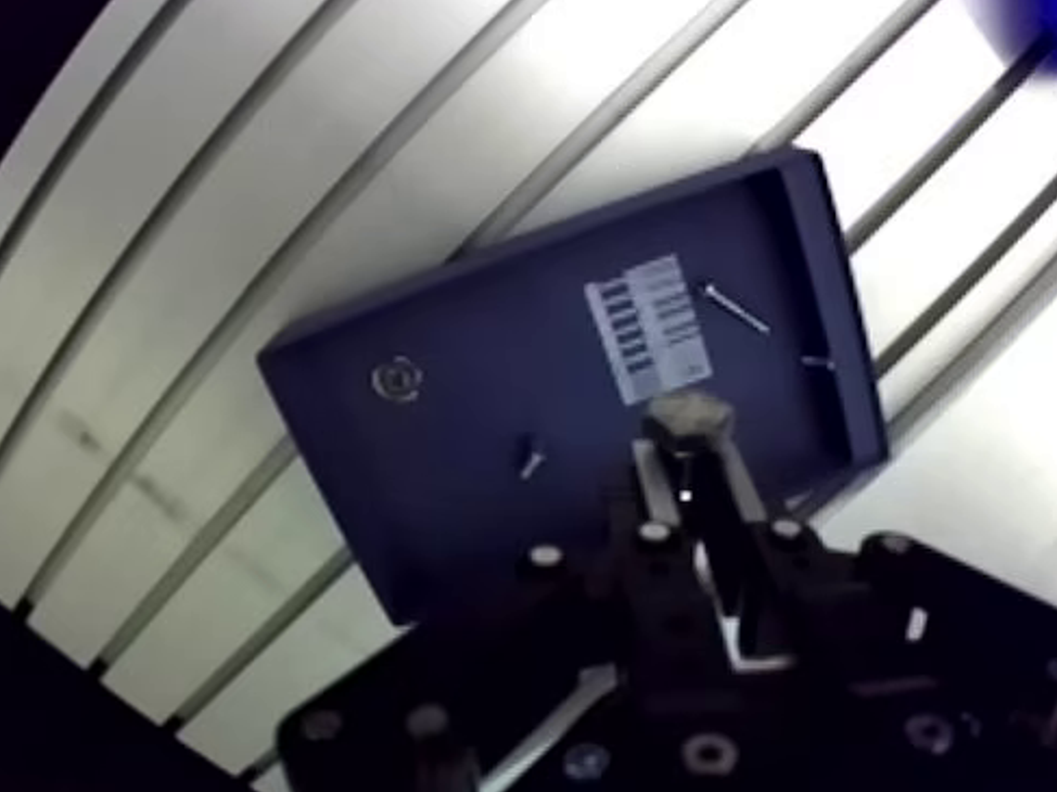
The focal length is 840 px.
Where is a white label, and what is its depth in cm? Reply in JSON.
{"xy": [645, 330], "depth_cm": 30.9}
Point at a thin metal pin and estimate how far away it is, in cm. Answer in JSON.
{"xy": [736, 309], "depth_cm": 30.3}
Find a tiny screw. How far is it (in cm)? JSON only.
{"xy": [532, 456], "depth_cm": 32.3}
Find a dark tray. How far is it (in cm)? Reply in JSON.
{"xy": [465, 415], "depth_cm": 32.0}
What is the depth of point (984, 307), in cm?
31.6
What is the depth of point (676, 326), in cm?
30.9
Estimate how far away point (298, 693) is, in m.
0.38
